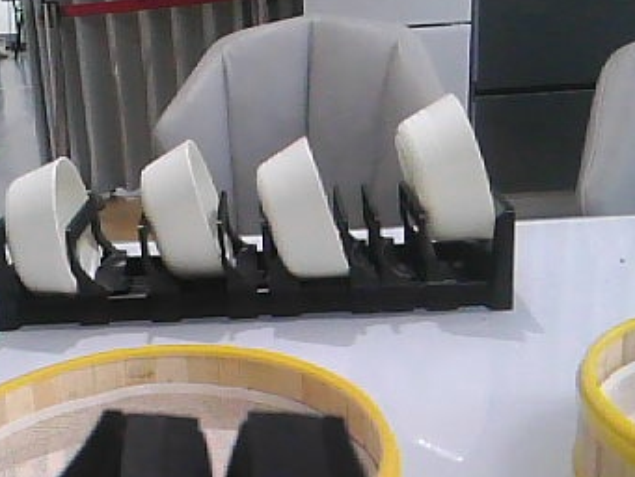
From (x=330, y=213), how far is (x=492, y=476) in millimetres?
255

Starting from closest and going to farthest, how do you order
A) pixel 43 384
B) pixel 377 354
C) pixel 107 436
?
pixel 107 436, pixel 43 384, pixel 377 354

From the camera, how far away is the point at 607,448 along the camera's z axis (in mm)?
417

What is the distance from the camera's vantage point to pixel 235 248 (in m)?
0.776

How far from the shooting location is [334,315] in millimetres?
714

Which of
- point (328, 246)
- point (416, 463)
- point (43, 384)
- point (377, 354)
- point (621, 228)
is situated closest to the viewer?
point (43, 384)

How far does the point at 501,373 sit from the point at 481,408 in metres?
0.051

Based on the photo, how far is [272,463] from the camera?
0.101 metres

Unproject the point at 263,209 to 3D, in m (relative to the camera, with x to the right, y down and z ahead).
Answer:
(-0.042, -0.023, 0.714)

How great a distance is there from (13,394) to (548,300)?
43.6 centimetres

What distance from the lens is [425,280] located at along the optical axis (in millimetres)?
720

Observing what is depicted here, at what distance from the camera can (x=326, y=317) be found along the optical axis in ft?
2.345

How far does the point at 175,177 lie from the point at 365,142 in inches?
34.25

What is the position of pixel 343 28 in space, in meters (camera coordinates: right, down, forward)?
(0.042, -0.356, 1.586)

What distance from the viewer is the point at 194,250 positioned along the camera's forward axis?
70.8 centimetres

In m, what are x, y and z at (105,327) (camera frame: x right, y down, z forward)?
(-0.167, 0.070, 0.705)

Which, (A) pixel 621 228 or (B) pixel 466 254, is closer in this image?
(B) pixel 466 254

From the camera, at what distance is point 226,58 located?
61.76 inches

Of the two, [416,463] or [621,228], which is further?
[621,228]

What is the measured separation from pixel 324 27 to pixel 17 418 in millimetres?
1237

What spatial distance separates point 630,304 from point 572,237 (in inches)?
6.60

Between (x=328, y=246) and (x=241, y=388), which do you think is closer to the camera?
(x=241, y=388)

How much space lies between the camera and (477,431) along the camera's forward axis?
0.541 meters
